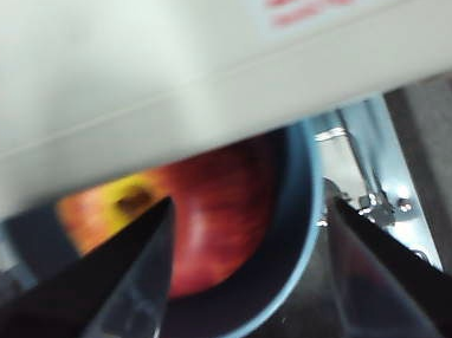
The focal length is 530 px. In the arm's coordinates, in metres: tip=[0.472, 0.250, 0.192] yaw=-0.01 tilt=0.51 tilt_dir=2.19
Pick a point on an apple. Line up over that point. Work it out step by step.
Apple: at (211, 216)
Where the gripper would land: (294, 192)
Gap right in the image: about -0.022 m
Gap up in the image: about -0.007 m
Image right, in the arm's axes = (cos(yaw), sin(yaw)) = (cos(-0.01), sin(-0.01)) = (1.000, -0.010)
Image up, in the arm's axes = (-sin(yaw), cos(yaw)) = (0.010, 1.000)
Move = gap right * image right + gap up * image up = -0.022 * (1.000, -0.010) + (-0.007) * (0.010, 1.000) = (-0.022, -0.007) m
New position = tip + move = (0.472, 0.250) + (-0.022, -0.007) = (0.450, 0.243) m
Length of the move = sqrt((-0.022)^2 + (-0.007)^2) = 0.023 m
Lined up before the move (within 0.02 m)? 0.023 >= 0.02, so no
